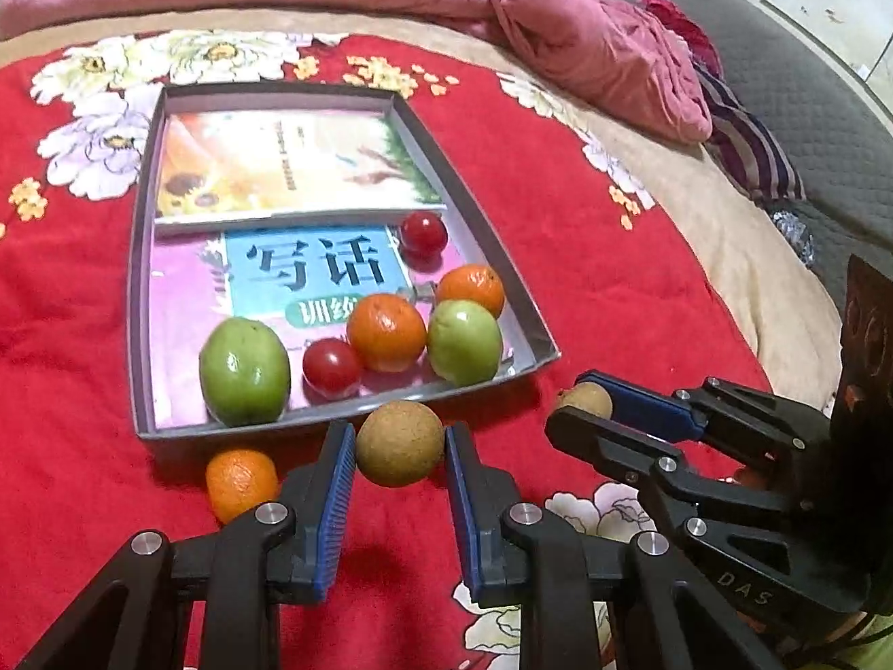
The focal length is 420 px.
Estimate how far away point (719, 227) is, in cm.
53.7
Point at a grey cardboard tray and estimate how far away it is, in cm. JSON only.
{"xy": [466, 223], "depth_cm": 30.2}
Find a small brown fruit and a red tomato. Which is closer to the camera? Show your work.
Small brown fruit: pixel (398, 444), depth: about 11.1 cm
Red tomato: pixel (330, 362), depth: about 19.7 cm
Compare the depths: 11.1 < 19.7
Closer to the camera: small brown fruit
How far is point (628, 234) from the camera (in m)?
0.39
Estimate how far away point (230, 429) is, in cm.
15.6
